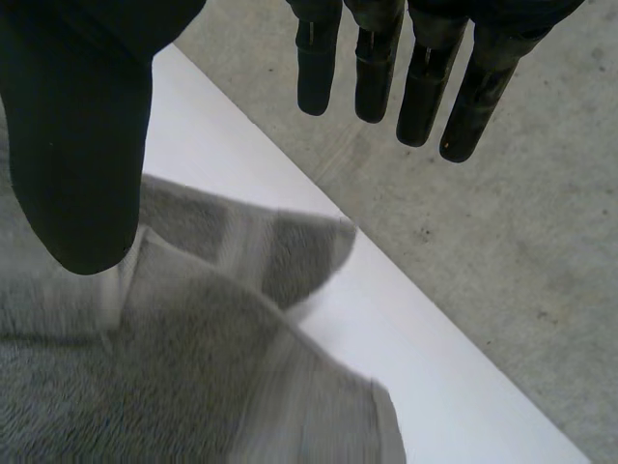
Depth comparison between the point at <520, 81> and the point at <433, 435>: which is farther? point at <520, 81>
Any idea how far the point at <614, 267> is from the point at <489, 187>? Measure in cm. 19.3
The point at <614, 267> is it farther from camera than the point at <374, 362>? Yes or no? Yes
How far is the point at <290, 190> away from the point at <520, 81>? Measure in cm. 37.4
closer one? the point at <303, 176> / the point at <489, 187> point at <489, 187>
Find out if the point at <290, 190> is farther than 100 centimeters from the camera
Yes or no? No
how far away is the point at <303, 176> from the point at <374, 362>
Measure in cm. 40.6
